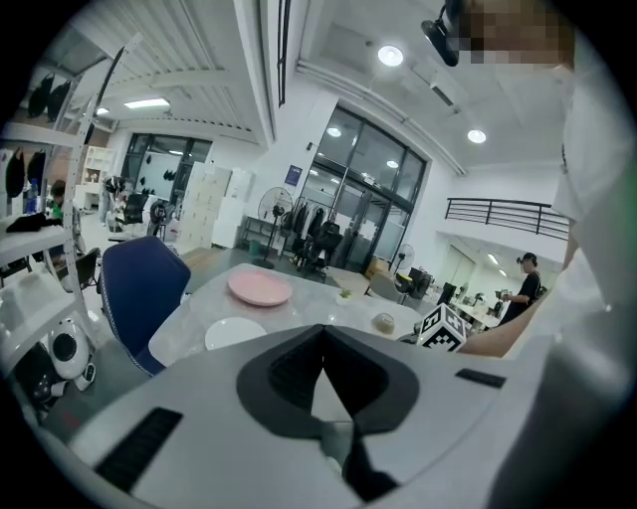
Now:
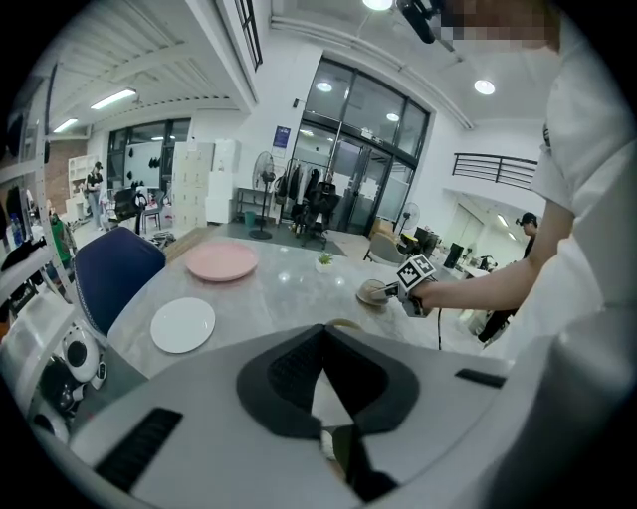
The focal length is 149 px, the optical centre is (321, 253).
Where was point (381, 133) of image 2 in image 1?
[381, 179]
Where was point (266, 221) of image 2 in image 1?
[269, 251]
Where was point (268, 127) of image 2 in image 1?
[282, 165]
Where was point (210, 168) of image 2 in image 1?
[224, 193]
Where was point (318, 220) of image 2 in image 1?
[321, 256]
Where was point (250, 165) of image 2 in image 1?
[259, 197]
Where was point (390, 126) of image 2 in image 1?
[390, 173]
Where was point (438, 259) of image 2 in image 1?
[432, 299]
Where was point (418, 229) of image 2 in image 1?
[412, 269]
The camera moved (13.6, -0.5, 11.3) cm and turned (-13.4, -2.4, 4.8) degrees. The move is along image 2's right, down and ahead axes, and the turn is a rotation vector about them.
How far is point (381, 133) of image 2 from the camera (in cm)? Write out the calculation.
Match in image 1: (381, 179)
Lens distortion: too large to triangulate
Depth by eye ~ 325.6 cm
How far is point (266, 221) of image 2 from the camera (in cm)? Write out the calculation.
Match in image 1: (269, 251)
Lens distortion: small
Without the rotation = (269, 251) rotated by (13.4, 2.4, -4.8) degrees = (273, 220)
Shift in x = 273 - 266 = 7 px, too small to triangulate
Depth by eye ~ 334.6 cm
